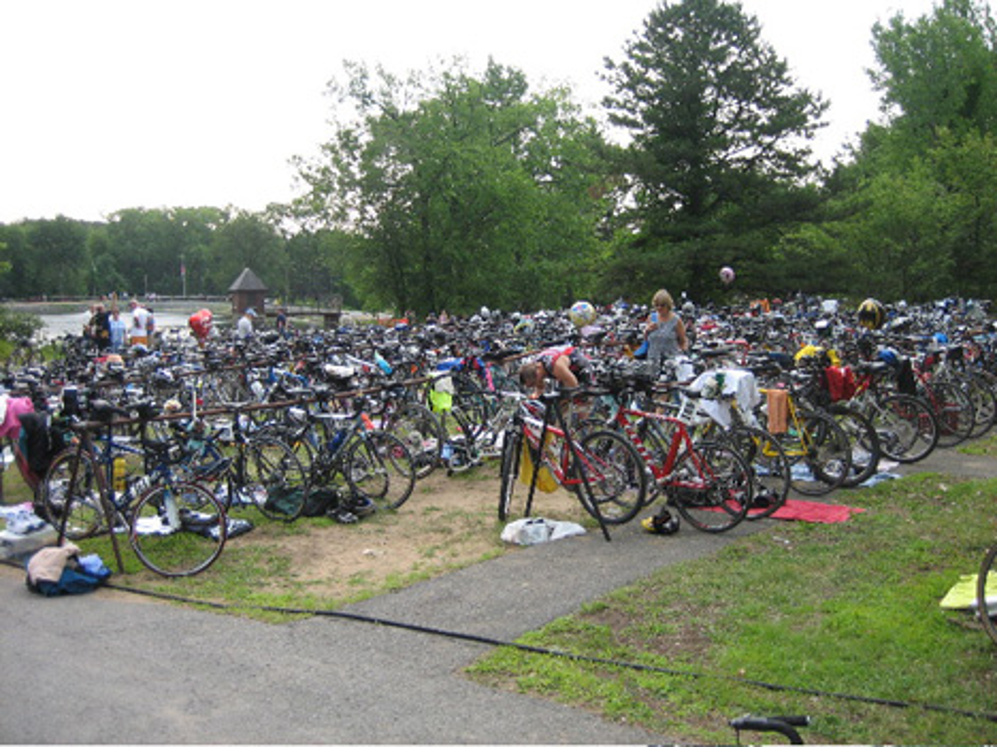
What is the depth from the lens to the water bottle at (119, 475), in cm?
664.8
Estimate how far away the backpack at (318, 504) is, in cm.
751.2
